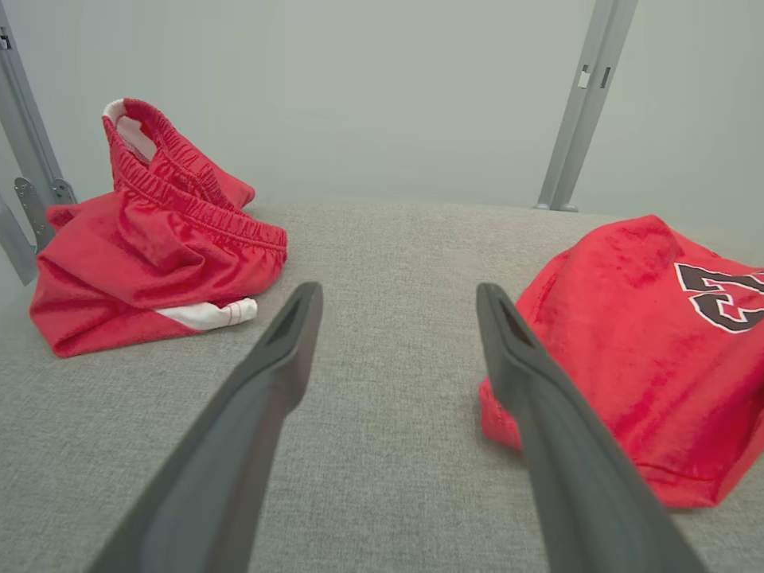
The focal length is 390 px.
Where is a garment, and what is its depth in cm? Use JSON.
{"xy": [158, 259], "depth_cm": 23.9}
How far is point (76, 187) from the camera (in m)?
0.709
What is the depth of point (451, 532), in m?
0.166
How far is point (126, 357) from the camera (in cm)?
23.0
